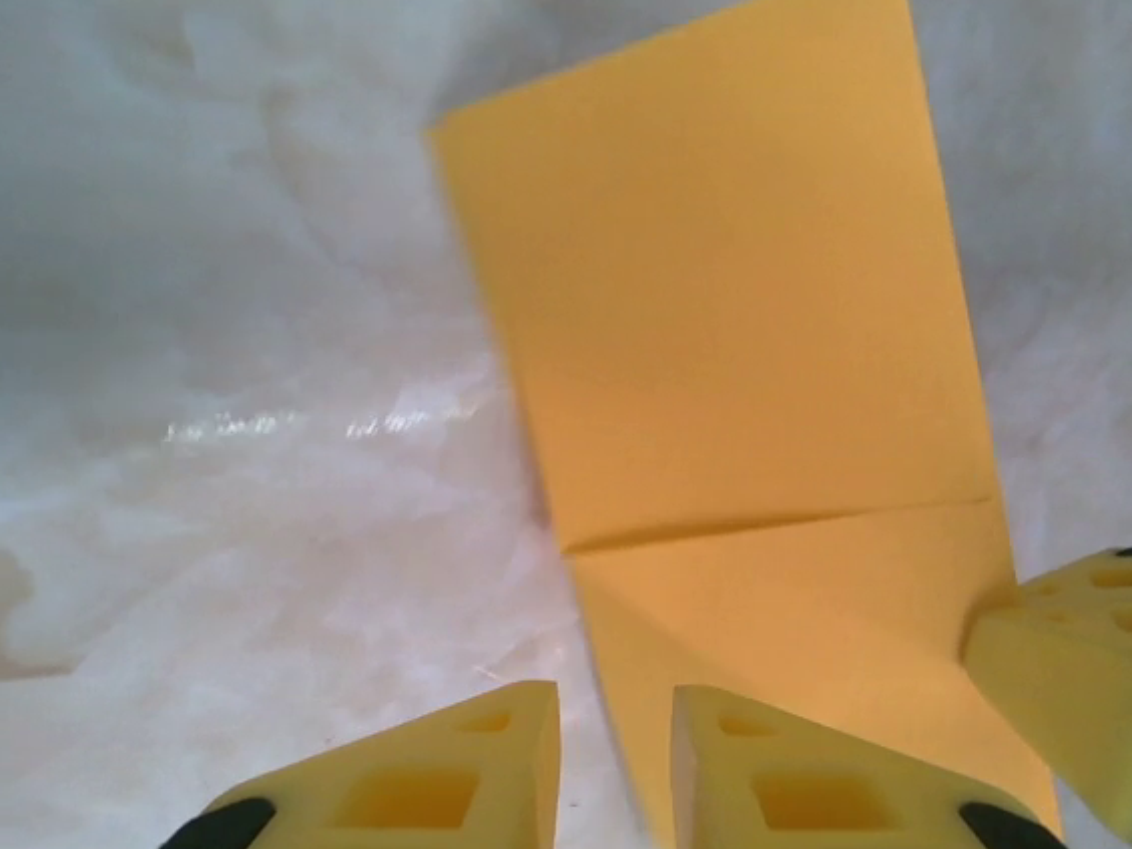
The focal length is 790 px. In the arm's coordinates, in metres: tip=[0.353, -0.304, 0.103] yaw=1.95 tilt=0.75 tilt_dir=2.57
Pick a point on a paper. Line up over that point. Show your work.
Paper: at (735, 346)
Where the gripper would land: (358, 578)
Error right in the picture ≈ 0.057 m
Error up in the picture ≈ 0.048 m
Picture right, in the arm's axes = (cos(yaw), sin(yaw)) = (cos(1.95), sin(1.95)) = (-0.370, 0.929)
Picture up, in the arm's axes = (-sin(yaw), cos(yaw)) = (-0.929, -0.370)
Move = error right * picture right + error up * picture up = 0.057 * (-0.370, 0.929) + 0.048 * (-0.929, -0.370) = (-0.066, 0.035) m
New position = tip + move = (0.353, -0.304) + (-0.066, 0.035) = (0.287, -0.269) m
Distance to move = sqrt((-0.066)^2 + 0.035^2) = 0.075 m
Already lined up (within 0.02 m)? 0.075 >= 0.02, so no
